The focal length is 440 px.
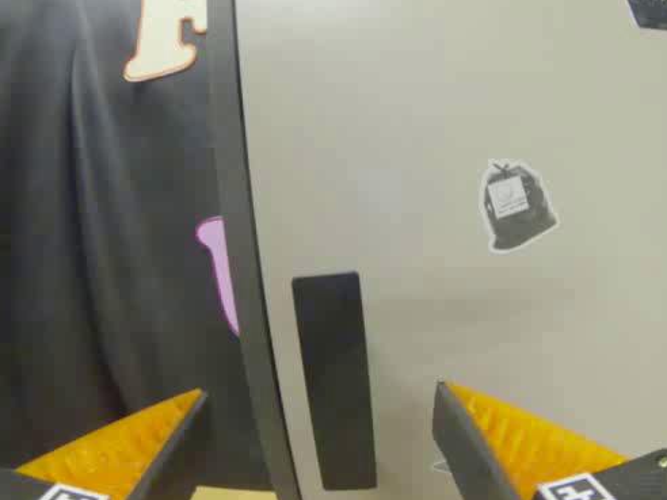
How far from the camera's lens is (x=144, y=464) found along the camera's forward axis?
0.090m

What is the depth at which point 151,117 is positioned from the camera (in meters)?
0.678

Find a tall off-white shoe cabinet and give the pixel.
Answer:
[490, 122]

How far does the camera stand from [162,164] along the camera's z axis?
0.694 m

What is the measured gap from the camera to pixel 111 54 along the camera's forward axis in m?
0.670

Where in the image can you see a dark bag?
(518, 205)

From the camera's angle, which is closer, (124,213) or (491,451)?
(491,451)

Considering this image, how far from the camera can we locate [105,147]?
71.0 cm

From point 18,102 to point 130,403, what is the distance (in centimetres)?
73.8

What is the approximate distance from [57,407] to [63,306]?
246mm

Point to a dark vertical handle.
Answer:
(335, 382)

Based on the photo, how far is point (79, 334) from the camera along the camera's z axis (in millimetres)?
788

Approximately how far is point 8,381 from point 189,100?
2.257 feet

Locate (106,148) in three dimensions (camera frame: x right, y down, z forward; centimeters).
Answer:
(-41.0, -20.4, 70.8)

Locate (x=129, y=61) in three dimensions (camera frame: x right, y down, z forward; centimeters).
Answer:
(-36.2, -37.6, 65.9)

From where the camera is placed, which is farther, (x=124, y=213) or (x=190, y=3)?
(x=124, y=213)

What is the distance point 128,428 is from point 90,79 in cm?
82.9

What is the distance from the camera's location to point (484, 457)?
9.5cm

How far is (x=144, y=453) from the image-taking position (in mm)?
95
